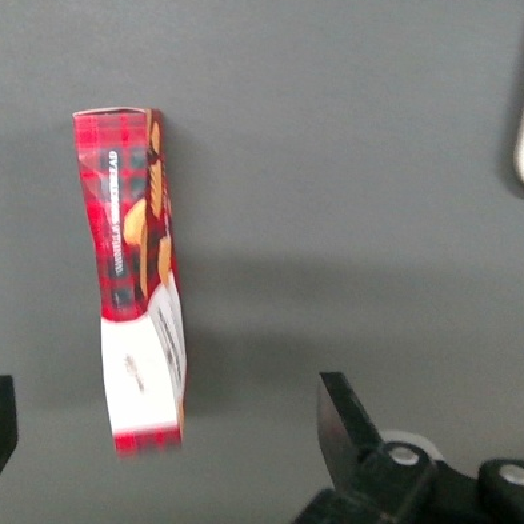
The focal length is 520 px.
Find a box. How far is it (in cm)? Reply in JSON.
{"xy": [134, 286], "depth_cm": 31.1}
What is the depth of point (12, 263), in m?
0.39
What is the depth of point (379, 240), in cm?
40.3
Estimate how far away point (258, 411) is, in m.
0.42
